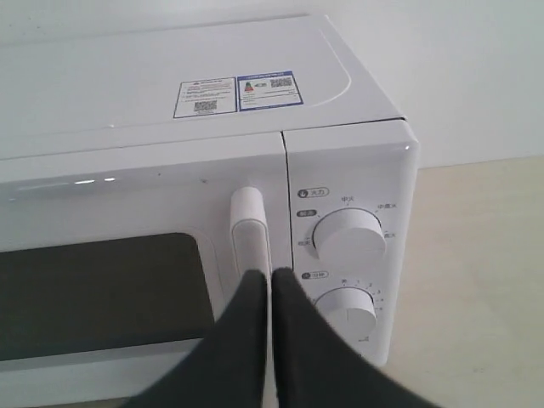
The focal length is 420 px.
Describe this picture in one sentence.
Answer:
A white microwave-like appliance with two round knobs and a vertical handle sits on a pale surface, with a dark gripper in front of it.
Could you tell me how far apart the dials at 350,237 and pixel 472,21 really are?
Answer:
398 mm
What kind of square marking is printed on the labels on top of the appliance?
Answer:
QR codes
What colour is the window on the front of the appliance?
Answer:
Dark grey or black
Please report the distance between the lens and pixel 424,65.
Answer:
553 mm
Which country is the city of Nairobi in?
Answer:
Nairobi is in Kenya.
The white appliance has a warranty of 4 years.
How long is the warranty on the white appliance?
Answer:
The white appliance has a warranty of 4 years.
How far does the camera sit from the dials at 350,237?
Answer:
265 mm
